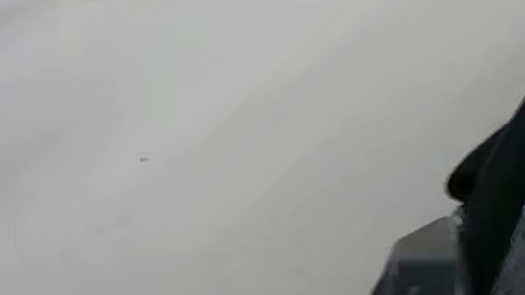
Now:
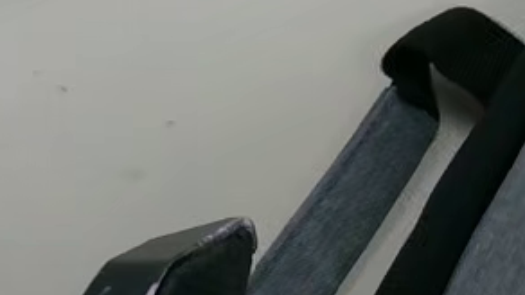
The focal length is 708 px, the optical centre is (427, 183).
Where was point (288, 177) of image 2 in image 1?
hidden
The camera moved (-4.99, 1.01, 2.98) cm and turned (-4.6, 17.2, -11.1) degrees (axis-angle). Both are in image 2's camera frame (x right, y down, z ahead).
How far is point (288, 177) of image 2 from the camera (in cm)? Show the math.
Same point in image 1: hidden, so can't triangulate
Depth: about 16.4 cm
